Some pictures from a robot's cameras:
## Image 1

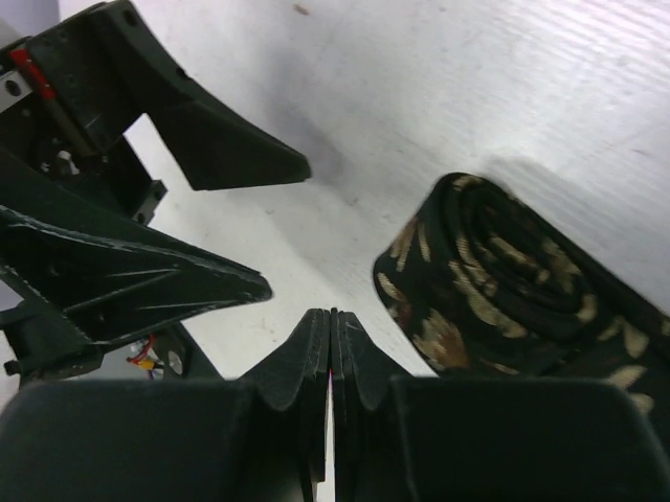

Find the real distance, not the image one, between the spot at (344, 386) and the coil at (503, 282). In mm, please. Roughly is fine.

Taking depth into account, the spot at (344, 386) and the coil at (503, 282) are 91 millimetres apart.

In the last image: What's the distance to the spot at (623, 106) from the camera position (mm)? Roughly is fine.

The camera depth at the spot at (623, 106) is 145 millimetres.

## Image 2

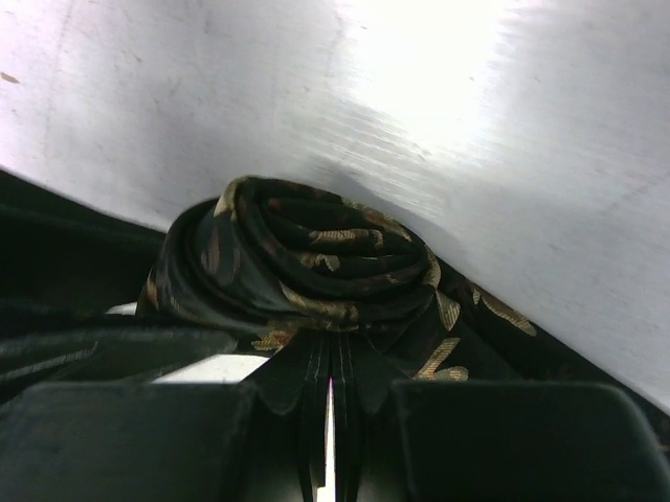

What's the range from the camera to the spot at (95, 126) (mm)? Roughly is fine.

Seen from the camera, the spot at (95, 126) lies at a depth of 189 millimetres.

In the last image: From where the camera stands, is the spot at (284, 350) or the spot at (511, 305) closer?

The nearer to the camera, of the spot at (284, 350) and the spot at (511, 305), is the spot at (284, 350).

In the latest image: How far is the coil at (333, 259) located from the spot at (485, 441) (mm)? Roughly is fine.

The actual distance between the coil at (333, 259) and the spot at (485, 441) is close to 97 millimetres.

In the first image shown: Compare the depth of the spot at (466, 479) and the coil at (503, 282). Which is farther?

As for the spot at (466, 479) and the coil at (503, 282), the farther away is the coil at (503, 282).

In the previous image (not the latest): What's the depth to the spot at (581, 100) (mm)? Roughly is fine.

The distance from the camera to the spot at (581, 100) is 153 millimetres.

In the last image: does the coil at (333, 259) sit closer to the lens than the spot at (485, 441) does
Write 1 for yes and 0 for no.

0

